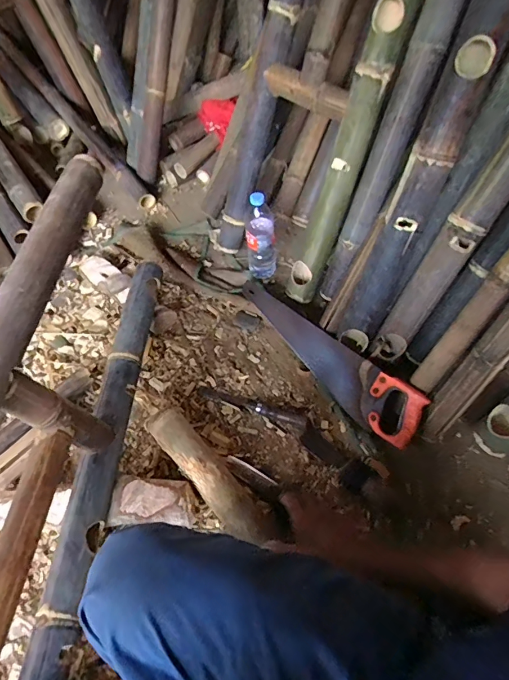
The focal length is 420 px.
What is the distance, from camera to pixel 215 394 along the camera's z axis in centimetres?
89.0

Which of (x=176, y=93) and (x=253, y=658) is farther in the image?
(x=176, y=93)

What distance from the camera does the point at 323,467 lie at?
79.0 centimetres

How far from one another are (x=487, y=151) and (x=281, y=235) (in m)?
0.59

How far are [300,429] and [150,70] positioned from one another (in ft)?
3.37

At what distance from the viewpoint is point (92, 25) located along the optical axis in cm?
112.8

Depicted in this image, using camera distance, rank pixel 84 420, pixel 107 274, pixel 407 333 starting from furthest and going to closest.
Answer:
1. pixel 107 274
2. pixel 407 333
3. pixel 84 420

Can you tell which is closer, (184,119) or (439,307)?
(439,307)

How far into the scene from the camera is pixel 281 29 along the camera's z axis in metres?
0.83

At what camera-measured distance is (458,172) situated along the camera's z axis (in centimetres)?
68.8

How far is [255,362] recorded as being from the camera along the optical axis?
3.079ft

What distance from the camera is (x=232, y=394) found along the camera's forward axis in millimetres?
889

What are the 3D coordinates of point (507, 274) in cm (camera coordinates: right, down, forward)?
(40.0, -10.3, 66.2)

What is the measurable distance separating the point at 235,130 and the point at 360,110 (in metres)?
0.51

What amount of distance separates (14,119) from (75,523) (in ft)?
4.22

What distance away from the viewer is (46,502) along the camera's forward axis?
0.58 meters

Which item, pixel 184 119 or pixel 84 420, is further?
pixel 184 119

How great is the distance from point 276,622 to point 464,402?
537 millimetres

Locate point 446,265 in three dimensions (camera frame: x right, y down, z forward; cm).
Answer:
(33.4, -12.9, 73.1)

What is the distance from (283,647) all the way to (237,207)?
0.90 metres

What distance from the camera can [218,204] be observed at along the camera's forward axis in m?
1.17

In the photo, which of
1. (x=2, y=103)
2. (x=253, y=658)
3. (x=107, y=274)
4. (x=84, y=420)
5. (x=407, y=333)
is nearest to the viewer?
(x=253, y=658)

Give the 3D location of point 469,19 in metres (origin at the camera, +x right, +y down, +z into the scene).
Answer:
(0.312, -0.464, 0.607)
